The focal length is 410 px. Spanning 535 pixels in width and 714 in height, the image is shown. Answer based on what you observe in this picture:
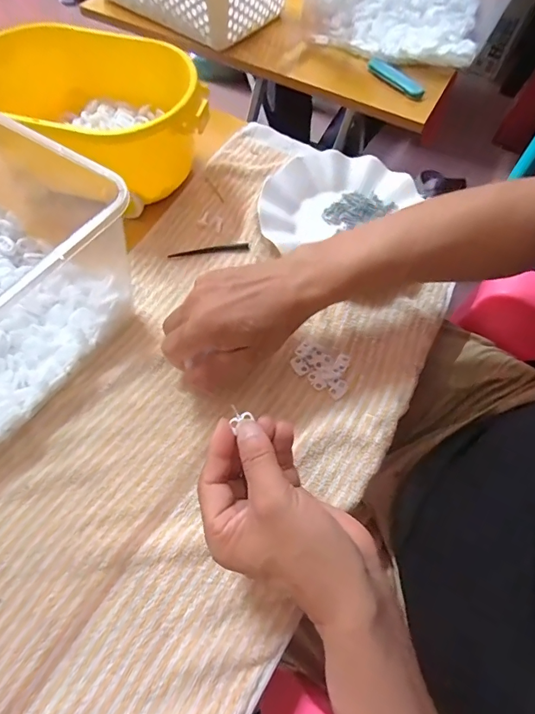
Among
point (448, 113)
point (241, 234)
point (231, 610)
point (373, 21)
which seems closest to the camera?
point (231, 610)

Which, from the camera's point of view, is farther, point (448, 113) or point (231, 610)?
point (448, 113)

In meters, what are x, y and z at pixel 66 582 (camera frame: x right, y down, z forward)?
(-0.144, 0.162, 0.292)

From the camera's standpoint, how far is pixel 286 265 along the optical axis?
33.1 centimetres

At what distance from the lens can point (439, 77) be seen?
0.623m

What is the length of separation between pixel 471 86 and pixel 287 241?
46.26 inches

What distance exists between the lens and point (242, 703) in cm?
26.4

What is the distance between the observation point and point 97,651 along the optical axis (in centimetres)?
27.5

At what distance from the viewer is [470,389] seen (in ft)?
1.438

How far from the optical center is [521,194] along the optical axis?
0.320m

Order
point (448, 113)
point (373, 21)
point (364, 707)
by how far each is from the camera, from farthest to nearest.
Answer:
point (448, 113) → point (373, 21) → point (364, 707)

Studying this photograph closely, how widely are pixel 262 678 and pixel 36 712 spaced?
145 millimetres

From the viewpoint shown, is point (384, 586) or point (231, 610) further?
point (231, 610)

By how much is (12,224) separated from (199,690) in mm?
429

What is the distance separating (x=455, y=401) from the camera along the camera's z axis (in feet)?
1.433

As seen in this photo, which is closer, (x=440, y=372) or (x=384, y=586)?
(x=384, y=586)

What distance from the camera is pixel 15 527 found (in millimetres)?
307

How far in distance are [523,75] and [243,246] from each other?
134.1 cm

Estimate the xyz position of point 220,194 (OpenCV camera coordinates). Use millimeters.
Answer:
(-55, -190, 485)

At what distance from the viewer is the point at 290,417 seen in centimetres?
36.2

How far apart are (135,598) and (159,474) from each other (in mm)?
87

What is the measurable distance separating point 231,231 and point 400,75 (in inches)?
15.46

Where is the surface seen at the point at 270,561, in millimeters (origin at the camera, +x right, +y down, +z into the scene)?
(2, 115, 231)
